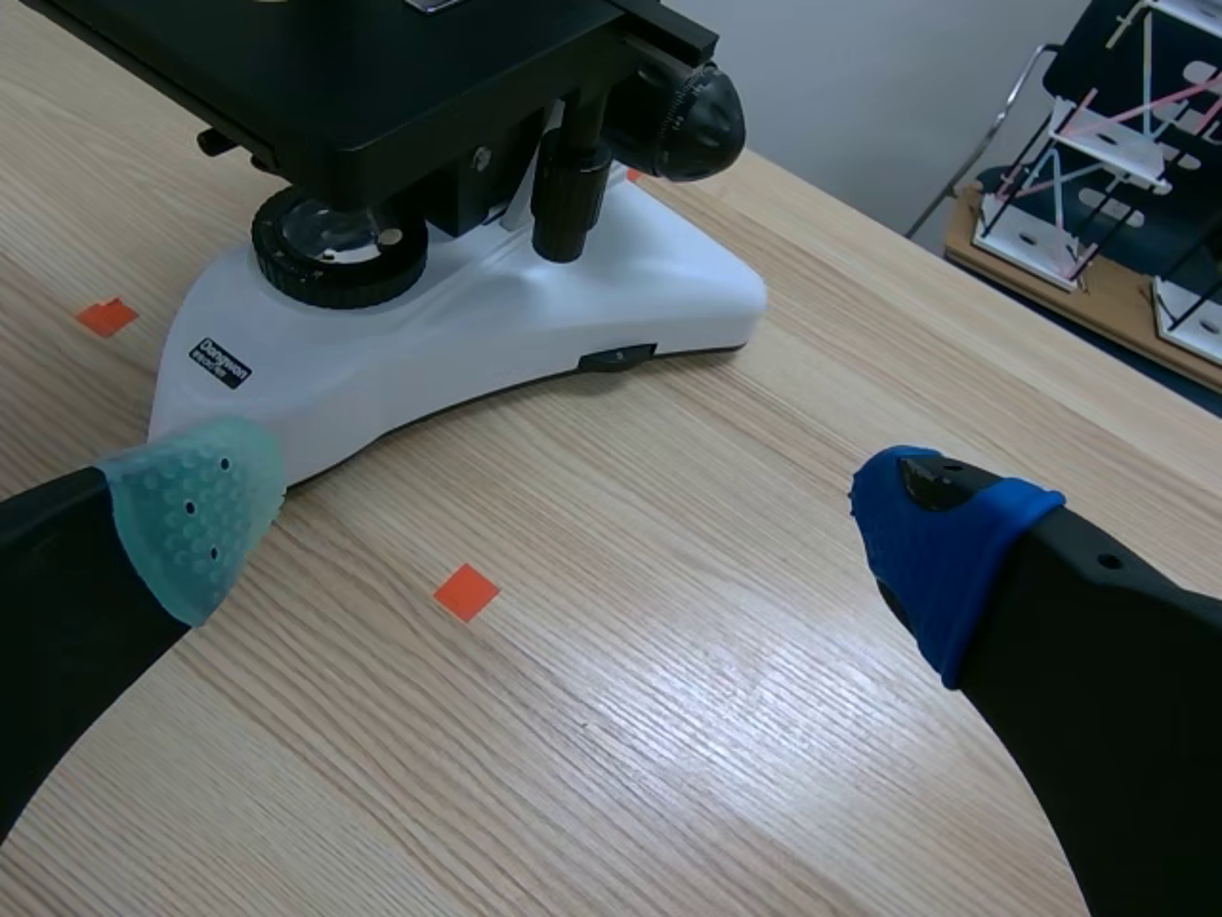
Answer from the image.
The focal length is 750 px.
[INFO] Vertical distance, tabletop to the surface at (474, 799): 0.0 inches.
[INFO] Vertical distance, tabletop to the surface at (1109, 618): 9.2 inches.
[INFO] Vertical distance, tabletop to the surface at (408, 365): 2.1 inches.
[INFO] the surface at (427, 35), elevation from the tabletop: 7.3 inches.
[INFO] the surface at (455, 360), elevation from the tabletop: 1.8 inches.
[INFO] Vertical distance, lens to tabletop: 11.5 inches.
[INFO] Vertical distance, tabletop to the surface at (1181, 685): 9.4 inches.
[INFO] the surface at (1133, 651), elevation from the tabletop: 9.3 inches.
